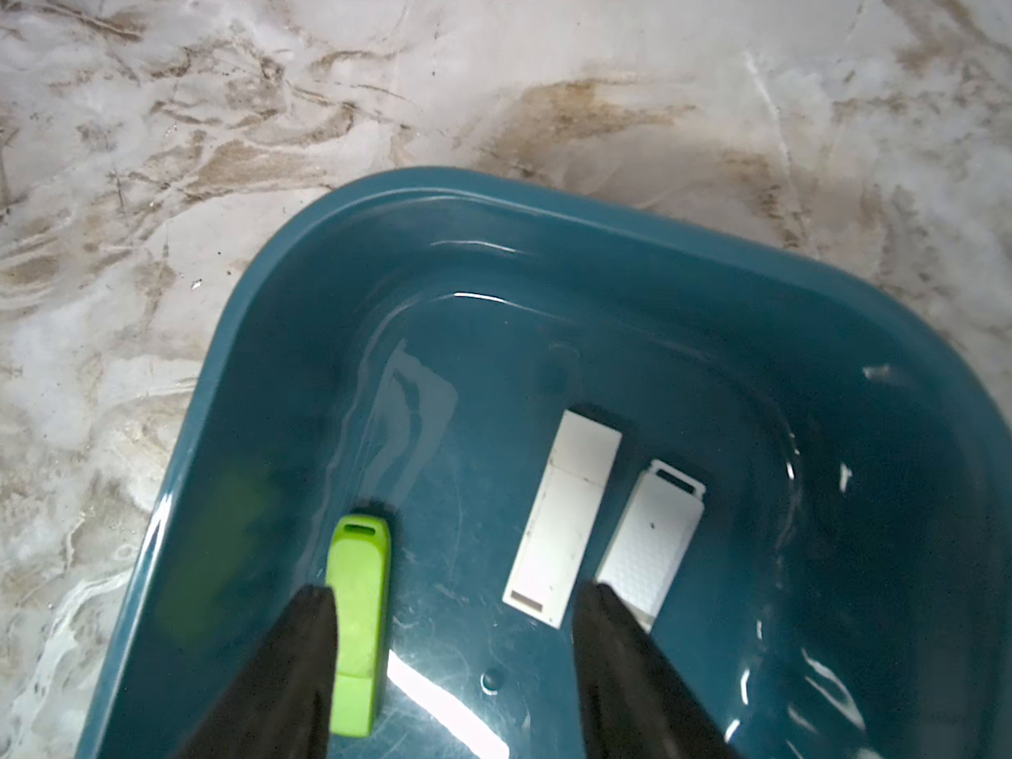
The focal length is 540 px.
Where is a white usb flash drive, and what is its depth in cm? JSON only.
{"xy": [546, 563], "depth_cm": 15.8}
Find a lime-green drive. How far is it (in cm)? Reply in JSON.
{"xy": [364, 546], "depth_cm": 16.6}
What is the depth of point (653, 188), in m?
0.176
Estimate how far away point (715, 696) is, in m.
0.151
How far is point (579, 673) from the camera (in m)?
0.097
